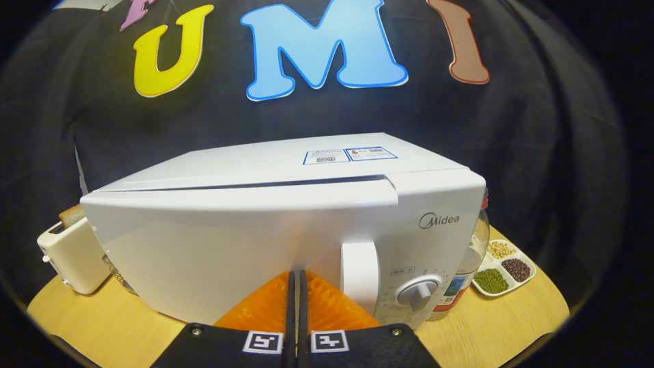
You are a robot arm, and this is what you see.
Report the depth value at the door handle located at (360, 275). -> I'd say 11 cm.
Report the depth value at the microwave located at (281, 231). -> I'd say 12 cm.
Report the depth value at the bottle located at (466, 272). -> I'd say 18 cm.
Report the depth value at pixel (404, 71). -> I'd say 39 cm.
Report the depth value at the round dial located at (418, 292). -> I'd say 15 cm.
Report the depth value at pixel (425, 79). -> I'd say 40 cm.
